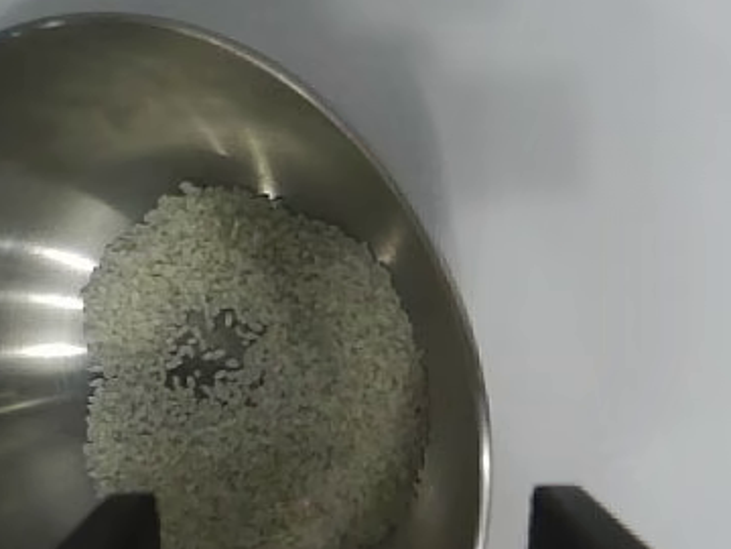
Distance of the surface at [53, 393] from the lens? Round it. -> About 13 in.
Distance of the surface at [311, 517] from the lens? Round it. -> About 13 in.
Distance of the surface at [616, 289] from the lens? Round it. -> About 12 in.
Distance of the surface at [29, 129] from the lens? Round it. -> About 11 in.
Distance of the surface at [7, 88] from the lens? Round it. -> About 11 in.
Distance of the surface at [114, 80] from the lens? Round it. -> About 11 in.
